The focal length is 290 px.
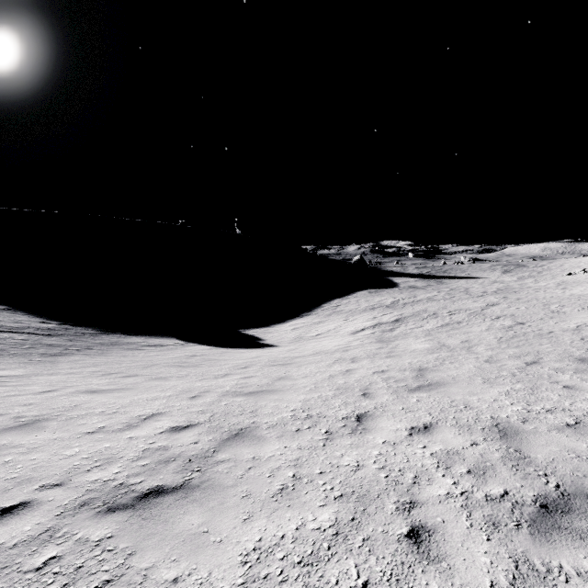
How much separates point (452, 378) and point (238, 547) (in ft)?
21.8

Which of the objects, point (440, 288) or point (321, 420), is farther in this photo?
point (440, 288)

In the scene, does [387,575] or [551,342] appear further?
[551,342]

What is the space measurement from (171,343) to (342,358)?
45.6ft

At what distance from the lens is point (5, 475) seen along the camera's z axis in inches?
150

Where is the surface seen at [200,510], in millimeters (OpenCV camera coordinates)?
(-988, 2293, 3115)

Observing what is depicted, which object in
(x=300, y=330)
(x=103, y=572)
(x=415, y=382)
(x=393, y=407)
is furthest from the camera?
(x=300, y=330)

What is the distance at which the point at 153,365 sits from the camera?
12.3m

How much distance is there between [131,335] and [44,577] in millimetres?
22160

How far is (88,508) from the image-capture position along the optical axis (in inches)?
124

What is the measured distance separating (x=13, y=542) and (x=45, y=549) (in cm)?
37

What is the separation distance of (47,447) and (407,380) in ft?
24.2

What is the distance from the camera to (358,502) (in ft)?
10.1

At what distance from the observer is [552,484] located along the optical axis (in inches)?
123

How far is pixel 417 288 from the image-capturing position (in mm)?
44719

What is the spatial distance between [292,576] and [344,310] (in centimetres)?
2978

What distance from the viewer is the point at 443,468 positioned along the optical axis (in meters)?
3.57

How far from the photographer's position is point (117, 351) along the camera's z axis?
53.6 ft

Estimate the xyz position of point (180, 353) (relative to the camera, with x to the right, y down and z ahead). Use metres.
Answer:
(-6.21, 3.24, 16.08)

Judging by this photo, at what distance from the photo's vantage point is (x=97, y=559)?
250 cm

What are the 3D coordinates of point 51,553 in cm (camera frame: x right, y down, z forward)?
(-211, 227, 257)

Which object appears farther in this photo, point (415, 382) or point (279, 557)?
point (415, 382)

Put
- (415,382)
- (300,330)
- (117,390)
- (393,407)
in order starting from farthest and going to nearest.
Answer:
(300,330)
(117,390)
(415,382)
(393,407)
